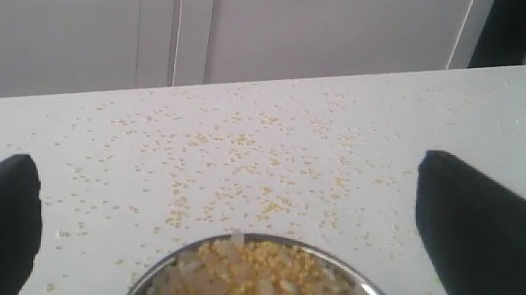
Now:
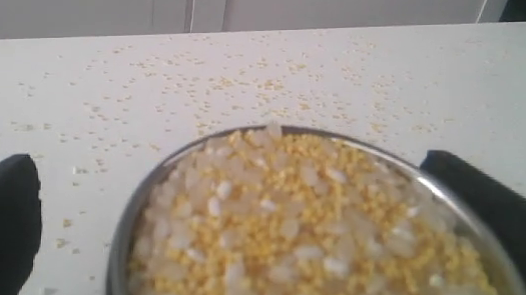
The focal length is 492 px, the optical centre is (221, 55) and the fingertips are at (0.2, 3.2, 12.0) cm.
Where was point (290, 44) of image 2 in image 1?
[263, 96]
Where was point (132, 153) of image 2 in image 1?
[112, 215]
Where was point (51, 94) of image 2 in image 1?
[37, 155]
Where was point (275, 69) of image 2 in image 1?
[248, 123]
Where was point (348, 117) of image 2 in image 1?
[313, 172]
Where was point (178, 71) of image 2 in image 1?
[157, 127]
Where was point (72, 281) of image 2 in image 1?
out of view
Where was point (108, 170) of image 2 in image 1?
[89, 233]
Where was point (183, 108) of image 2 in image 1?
[161, 166]
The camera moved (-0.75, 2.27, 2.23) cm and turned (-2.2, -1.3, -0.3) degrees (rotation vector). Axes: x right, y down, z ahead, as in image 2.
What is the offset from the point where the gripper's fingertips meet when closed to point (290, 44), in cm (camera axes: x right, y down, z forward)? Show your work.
In image 1: (263, 96)
Lens distortion: small
Corrected for the turn = (263, 96) rotated by (2.2, 1.3, 0.3) degrees = (274, 77)
Disparity in y = 77 - 44 = 33 px
Pixels from centre = 77 - 55 = 22 px
Depth = (focal length * move down - pixels from centre * move ahead) / disparity = (492 * 2.27 - 22 * 2.23) / 33 = (1116.84 - 49.06) / 33 = 1067.78 / 33 = 32.4 cm
Right of the camera = (x - centre x) * depth / focal length = (290 - 221) * 32.4 / 492 = 4.5 cm
Down from the camera = (y - centre y) * depth / focal length = (44 - 55) * 32.4 / 492 = -0.7 cm
From the fingertips = (right, down, depth) - fingertips = (4.5, -0.7, 32.4) - (0.2, 3.2, 12.0) = (4.3, -3.9, 20.4) cm
Would the fingertips close on that exact spot? no
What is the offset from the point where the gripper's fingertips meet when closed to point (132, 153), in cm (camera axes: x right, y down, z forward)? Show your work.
In image 1: (112, 215)
Lens distortion: small
Corrected for the turn = (112, 215) rotated by (2.2, 1.3, 0.3) degrees = (124, 193)
Disparity in y = 193 - 153 = 40 px
Pixels from centre = 193 - 55 = 138 px
Depth = (focal length * move down - pixels from centre * move ahead) / disparity = (492 * 2.27 - 138 * 2.23) / 40 = (1116.84 - 307.74) / 40 = 809.1 / 40 = 20.2 cm
Right of the camera = (x - centre x) * depth / focal length = (132 - 221) * 20.2 / 492 = -3.7 cm
Down from the camera = (y - centre y) * depth / focal length = (153 - 55) * 20.2 / 492 = 4.0 cm
From the fingertips = (right, down, depth) - fingertips = (-3.7, 4.0, 20.2) - (0.2, 3.2, 12.0) = (-3.9, 0.8, 8.2) cm
Would the fingertips close on that exact spot? no
